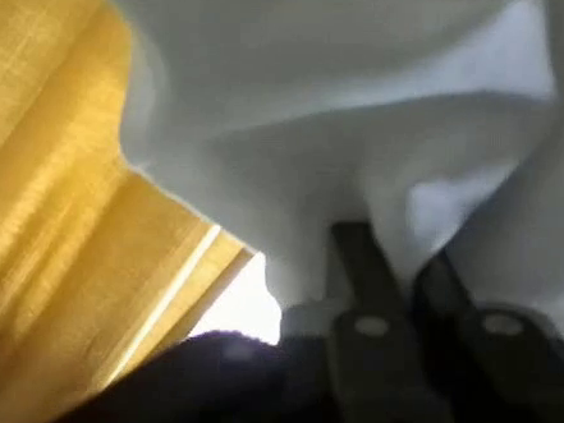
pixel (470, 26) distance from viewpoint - 5.7 in
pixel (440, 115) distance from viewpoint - 6.0 in
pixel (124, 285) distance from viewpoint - 41.9 in
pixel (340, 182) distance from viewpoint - 6.3 in
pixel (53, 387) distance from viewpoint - 42.4 in
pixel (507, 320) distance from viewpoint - 5.2 in
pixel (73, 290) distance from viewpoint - 42.7 in
